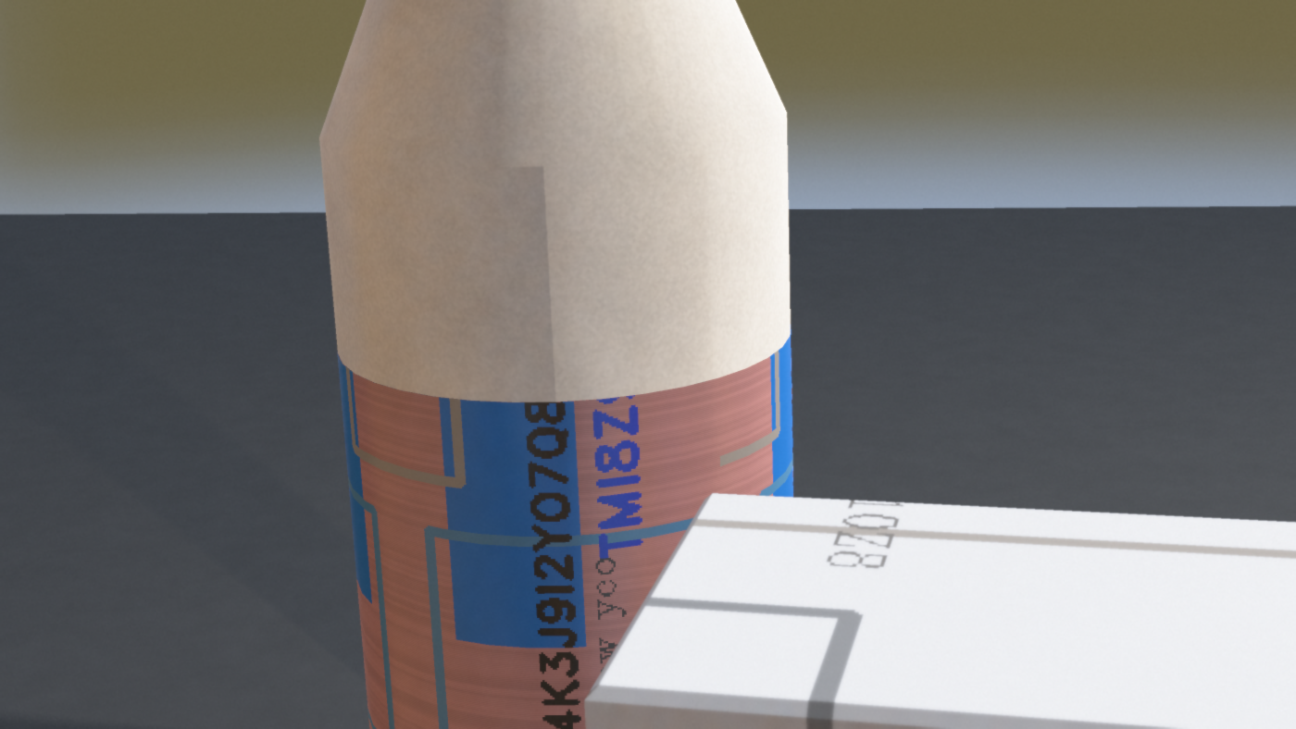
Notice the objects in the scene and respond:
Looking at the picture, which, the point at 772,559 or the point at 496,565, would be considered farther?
the point at 496,565

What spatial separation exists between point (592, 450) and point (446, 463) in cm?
2.3

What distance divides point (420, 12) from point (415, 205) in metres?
0.03

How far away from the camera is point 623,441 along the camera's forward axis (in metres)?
0.29

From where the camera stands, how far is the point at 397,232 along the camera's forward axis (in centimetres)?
29.2

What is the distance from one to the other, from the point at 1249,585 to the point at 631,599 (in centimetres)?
17.3

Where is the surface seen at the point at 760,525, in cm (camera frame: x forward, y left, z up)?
(15.1, -0.9, -1.3)

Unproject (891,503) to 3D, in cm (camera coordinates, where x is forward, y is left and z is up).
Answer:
(15.5, -1.9, -1.1)

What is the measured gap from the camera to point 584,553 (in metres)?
0.30

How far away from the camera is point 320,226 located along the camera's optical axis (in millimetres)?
4691

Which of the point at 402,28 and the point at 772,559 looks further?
the point at 402,28

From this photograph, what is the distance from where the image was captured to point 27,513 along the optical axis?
2850 mm

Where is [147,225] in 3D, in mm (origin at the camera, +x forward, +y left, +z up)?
(4776, 1228, 342)

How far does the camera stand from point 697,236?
29.2cm

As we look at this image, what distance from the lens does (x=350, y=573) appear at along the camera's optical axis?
258.7 cm

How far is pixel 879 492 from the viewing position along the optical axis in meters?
2.80

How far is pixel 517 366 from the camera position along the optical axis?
29.1cm

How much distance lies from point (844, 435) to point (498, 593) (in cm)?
277.3

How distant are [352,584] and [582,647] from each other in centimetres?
229.1

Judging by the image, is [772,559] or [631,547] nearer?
[772,559]

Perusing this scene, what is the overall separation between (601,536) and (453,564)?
0.02m
